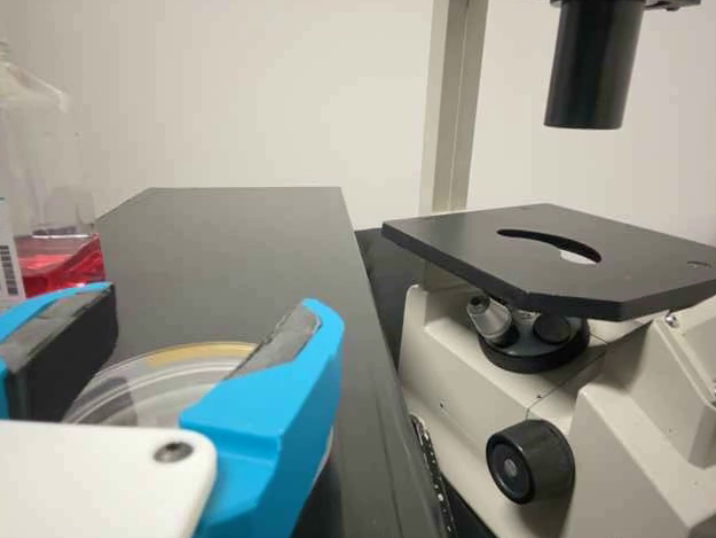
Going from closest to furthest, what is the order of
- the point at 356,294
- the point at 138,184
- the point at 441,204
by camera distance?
1. the point at 356,294
2. the point at 441,204
3. the point at 138,184

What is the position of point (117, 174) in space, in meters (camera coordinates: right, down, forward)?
(-0.489, -0.191, 1.023)

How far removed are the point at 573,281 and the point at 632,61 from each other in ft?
0.454

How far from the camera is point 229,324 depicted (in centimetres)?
27.6

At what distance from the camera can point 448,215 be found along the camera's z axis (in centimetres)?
41.8

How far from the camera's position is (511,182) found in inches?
39.94

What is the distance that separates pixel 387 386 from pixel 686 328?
6.34 inches

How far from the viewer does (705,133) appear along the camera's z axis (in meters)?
0.947

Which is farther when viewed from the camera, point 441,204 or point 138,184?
point 138,184

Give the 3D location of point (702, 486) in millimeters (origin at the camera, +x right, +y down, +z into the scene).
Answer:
(168, 106, 246)

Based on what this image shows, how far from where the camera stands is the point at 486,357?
14.55 inches

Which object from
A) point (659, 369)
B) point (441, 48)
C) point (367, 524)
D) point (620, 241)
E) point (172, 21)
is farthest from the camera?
point (172, 21)

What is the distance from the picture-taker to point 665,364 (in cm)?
26.1

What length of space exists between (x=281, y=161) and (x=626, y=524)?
35.32 inches

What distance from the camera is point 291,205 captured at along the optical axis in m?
0.554

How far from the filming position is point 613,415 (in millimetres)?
270

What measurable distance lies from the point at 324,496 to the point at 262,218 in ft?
1.210

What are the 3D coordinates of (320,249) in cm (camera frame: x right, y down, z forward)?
(-3.1, -1.6, 40.4)

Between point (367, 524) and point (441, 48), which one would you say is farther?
point (441, 48)

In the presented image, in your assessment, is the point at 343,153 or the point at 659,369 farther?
the point at 343,153

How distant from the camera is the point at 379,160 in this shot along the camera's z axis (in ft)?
3.426

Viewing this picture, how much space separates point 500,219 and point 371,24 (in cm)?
69.5

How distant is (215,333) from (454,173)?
0.886 ft
